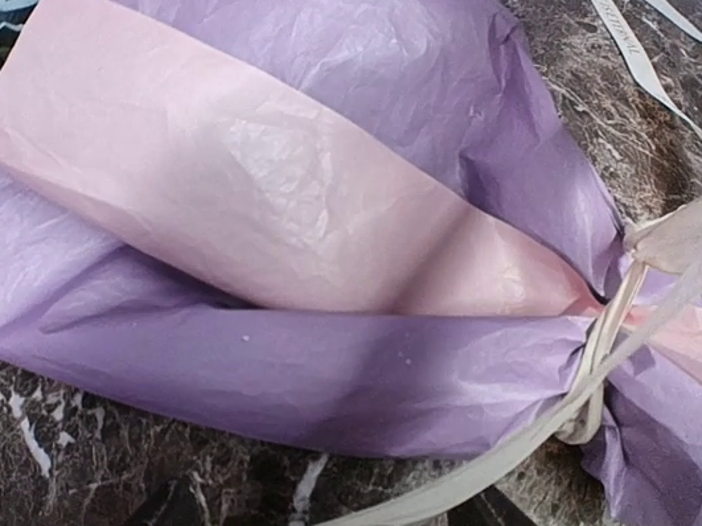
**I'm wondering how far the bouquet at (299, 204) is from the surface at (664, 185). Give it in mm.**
Just about 192 millimetres.

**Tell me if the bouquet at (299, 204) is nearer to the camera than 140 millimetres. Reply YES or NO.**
YES.

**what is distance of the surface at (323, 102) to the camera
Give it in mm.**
The depth is 118 millimetres.

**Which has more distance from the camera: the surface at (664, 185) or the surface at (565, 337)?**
Looks like the surface at (664, 185).

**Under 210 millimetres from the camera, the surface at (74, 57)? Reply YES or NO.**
YES.

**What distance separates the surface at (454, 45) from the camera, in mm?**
The surface at (454, 45) sits about 122 millimetres away.

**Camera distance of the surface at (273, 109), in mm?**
It's roughly 104 millimetres from the lens.

